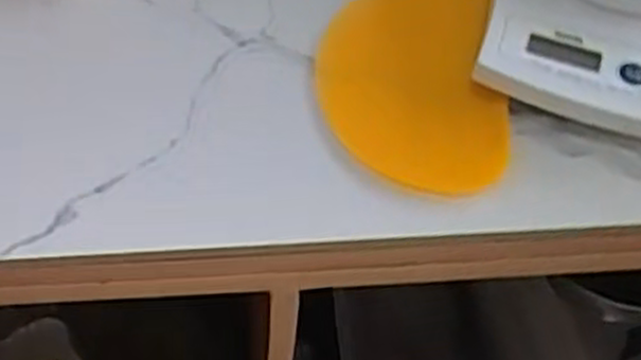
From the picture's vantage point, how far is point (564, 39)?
1.500ft

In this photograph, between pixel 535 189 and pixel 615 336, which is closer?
pixel 535 189

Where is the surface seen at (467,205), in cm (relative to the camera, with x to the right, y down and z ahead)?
(7.1, 1.3, 41.7)

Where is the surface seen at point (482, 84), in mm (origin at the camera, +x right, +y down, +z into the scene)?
(84, -50, 453)

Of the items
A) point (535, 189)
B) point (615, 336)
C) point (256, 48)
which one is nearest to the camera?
point (535, 189)

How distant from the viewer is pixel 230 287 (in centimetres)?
42.9

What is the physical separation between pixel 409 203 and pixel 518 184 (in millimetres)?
57

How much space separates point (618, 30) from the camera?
0.457 meters

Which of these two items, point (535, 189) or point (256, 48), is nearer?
point (535, 189)

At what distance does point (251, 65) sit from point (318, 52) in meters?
0.039

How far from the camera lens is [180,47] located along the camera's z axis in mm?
466

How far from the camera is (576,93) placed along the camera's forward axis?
440 millimetres

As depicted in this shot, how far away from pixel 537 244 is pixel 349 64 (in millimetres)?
140

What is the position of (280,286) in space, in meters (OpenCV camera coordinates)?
(-0.022, 0.055, 0.433)

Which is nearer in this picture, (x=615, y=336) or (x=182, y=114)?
(x=182, y=114)

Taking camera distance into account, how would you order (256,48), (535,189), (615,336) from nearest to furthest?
(535,189)
(256,48)
(615,336)

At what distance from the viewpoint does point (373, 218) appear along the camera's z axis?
41.0 centimetres

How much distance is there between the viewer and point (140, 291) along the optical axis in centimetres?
42.3

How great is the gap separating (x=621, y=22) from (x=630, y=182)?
8.6 cm

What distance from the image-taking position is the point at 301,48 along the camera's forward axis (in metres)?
0.474

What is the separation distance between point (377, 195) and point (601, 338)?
373mm

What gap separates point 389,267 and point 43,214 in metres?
0.174

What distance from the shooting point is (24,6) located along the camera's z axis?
1.596 feet
